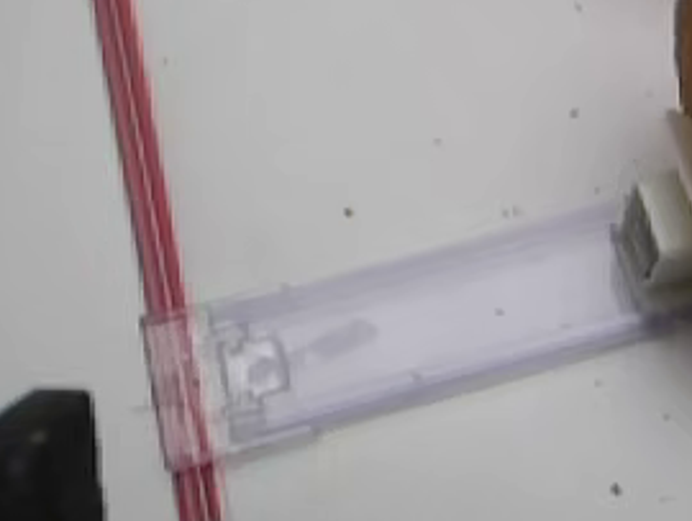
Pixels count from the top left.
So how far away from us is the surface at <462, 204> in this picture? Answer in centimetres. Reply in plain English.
About 32.6 cm.
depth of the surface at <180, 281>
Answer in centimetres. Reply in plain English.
That's 33.0 cm.
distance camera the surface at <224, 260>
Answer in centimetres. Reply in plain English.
I'd estimate 33.0 cm.
